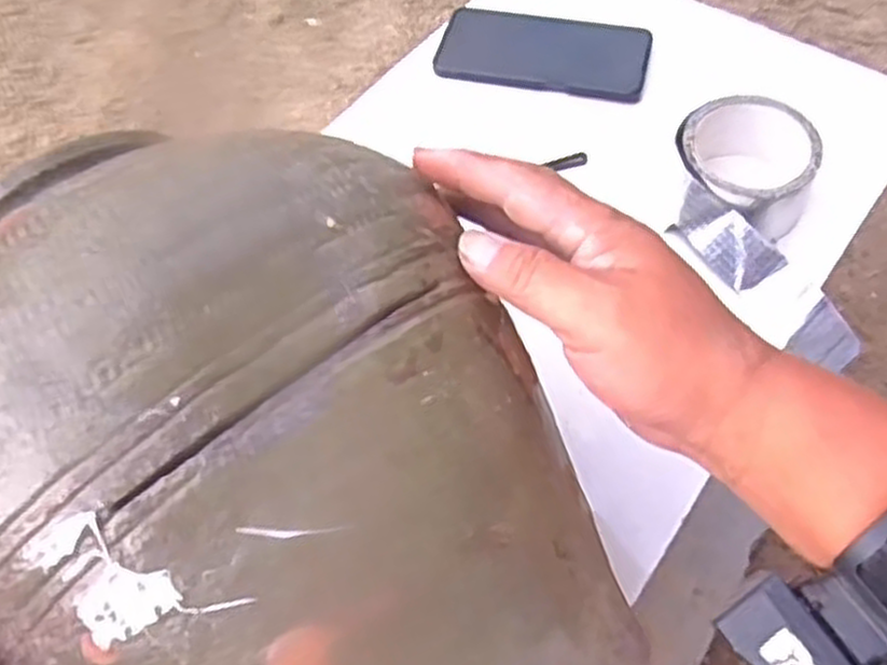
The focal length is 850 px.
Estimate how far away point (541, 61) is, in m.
0.681
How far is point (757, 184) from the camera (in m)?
0.553
